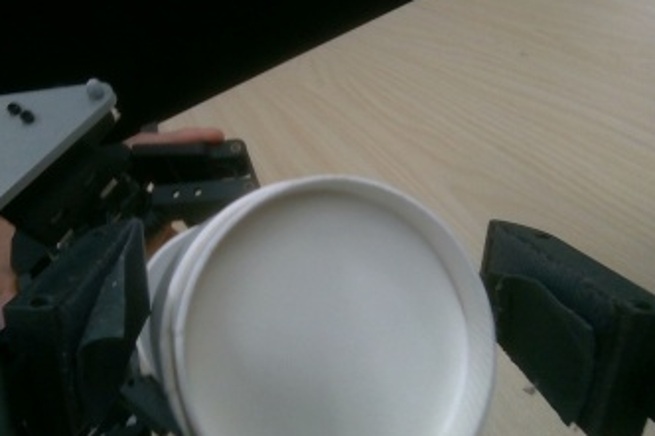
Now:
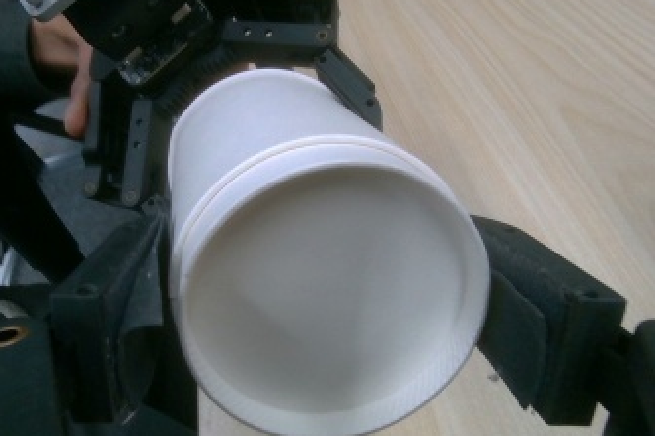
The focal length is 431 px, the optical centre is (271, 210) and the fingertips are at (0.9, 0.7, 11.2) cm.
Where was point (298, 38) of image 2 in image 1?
[228, 191]
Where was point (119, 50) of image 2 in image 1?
[54, 235]
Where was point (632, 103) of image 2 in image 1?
[505, 176]
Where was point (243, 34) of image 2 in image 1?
[172, 196]
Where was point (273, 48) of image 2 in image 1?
[206, 203]
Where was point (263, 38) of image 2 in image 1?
[193, 197]
